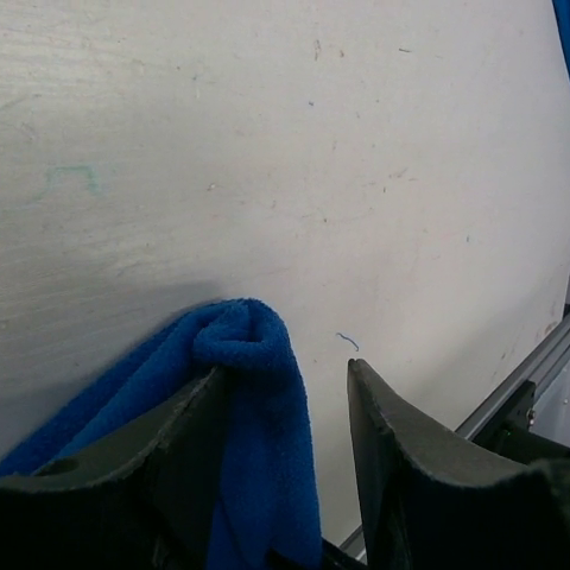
- lateral move to align with the blue cloth near (266, 511): left by 11 mm
